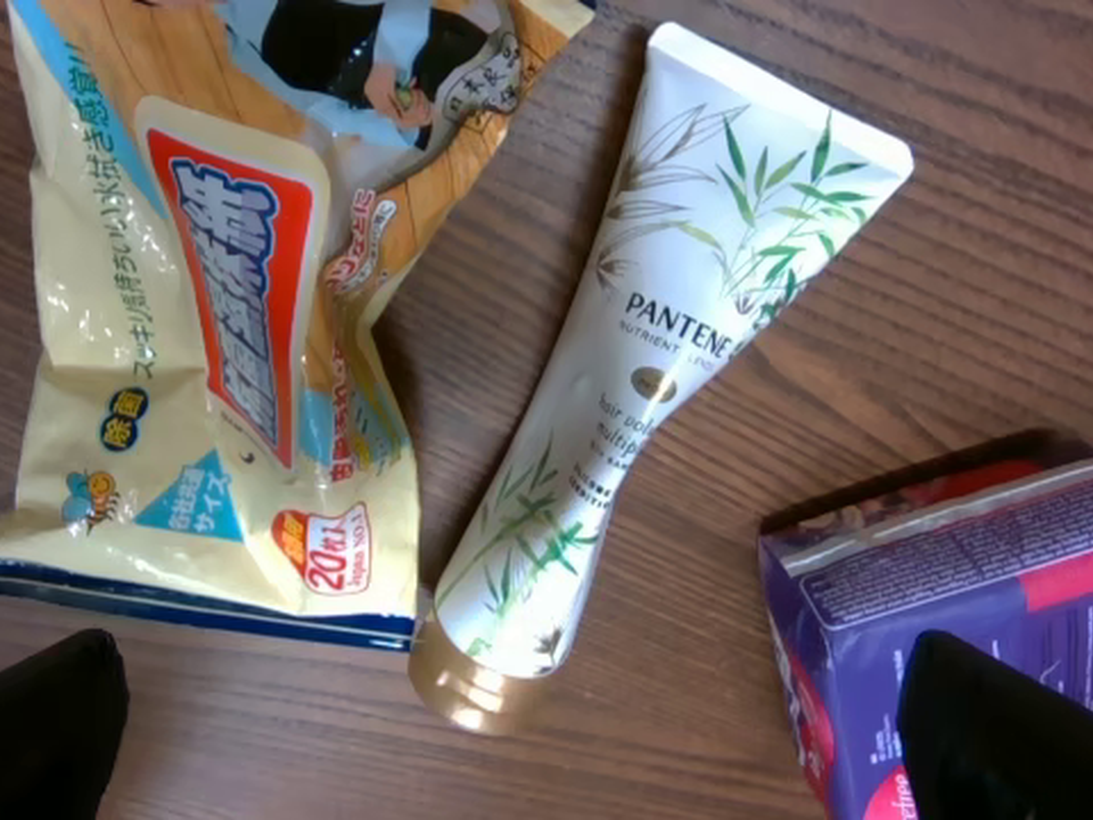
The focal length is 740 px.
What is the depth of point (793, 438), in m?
0.260
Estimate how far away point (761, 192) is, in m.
0.189
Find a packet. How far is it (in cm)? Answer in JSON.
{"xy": [272, 133], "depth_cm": 15.2}
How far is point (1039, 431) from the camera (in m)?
0.265
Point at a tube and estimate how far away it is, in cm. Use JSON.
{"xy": [757, 174], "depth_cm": 19.0}
